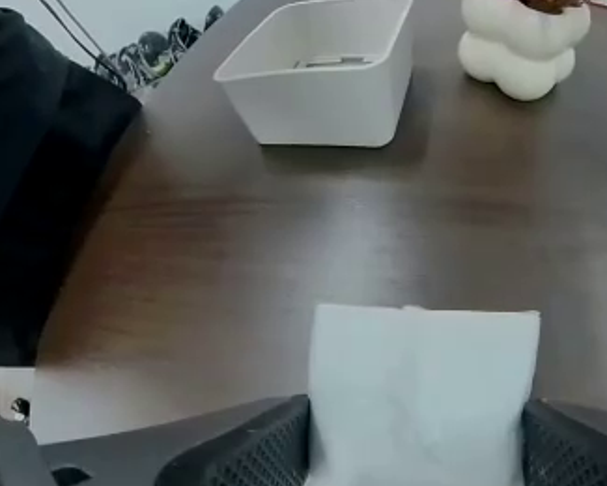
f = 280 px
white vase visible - Yes
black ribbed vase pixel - Not in frame
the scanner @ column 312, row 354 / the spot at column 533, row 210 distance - Not in this picture
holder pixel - column 312, row 90
